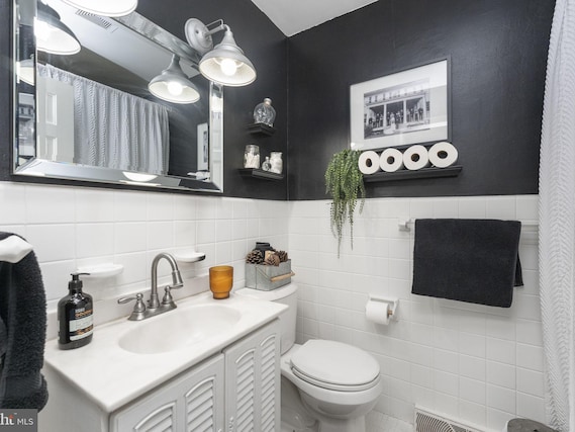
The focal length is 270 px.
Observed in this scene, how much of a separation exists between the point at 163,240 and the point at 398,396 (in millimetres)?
1580

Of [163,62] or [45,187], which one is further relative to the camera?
[163,62]

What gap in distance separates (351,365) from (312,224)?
2.93 feet

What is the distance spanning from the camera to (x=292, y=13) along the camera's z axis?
1.79 meters

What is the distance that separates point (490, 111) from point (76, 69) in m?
1.79

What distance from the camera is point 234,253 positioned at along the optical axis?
5.11ft

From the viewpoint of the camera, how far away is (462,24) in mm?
1419

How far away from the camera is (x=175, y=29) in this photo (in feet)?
4.13

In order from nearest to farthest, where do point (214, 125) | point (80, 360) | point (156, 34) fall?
point (80, 360) < point (156, 34) < point (214, 125)

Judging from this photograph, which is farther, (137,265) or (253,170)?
(253,170)

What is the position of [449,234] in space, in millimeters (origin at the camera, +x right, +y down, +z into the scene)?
(822, 93, 1359)

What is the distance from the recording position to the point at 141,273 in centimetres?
111

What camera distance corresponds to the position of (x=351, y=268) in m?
1.73

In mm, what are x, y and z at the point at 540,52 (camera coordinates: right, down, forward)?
(1186, -769, 1250)

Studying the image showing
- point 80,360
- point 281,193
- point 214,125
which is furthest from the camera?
point 281,193

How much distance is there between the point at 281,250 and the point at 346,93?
1.14m

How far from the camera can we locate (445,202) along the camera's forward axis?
1.45m

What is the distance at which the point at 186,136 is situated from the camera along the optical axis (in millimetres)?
1286

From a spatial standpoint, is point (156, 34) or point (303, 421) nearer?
point (156, 34)

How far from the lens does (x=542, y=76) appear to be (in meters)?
1.24

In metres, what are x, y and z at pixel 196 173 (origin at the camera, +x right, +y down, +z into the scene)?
(-0.45, -0.21, 1.33)

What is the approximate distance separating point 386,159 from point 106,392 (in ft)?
5.04

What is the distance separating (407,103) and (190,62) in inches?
46.8
